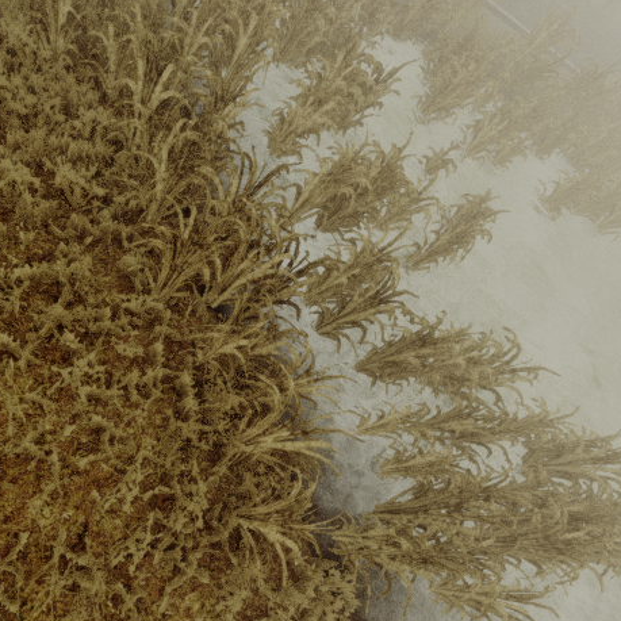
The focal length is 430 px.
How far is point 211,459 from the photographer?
4.80m

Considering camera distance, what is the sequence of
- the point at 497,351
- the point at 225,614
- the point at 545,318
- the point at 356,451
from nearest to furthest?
the point at 225,614 < the point at 356,451 < the point at 497,351 < the point at 545,318

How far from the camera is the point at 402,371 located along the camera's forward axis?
5571mm

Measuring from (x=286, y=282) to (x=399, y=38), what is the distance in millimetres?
8920

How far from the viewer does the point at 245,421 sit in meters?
4.46

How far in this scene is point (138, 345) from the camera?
4688 mm

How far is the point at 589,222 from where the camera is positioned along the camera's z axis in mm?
12277

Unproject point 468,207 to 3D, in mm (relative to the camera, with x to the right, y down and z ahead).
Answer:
(3026, -2017, 8756)

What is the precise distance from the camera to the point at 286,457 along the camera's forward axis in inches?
198

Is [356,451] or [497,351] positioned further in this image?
[497,351]

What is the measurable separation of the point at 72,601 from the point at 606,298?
13.5 meters

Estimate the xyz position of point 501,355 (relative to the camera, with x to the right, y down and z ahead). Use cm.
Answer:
(265, 62, 645)

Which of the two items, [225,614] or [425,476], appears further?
[425,476]

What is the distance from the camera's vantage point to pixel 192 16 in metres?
5.40

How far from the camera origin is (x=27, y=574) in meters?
3.61

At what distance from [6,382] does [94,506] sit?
1487 millimetres

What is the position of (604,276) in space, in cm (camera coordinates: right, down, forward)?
(795, -95, 1277)

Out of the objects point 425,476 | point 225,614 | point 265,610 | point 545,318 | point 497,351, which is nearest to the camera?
point 225,614

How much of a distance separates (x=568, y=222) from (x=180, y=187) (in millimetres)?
11874

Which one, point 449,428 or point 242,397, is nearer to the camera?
point 242,397

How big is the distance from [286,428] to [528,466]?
528cm

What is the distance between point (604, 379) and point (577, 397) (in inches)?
53.6

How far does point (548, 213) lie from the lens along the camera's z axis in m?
11.3
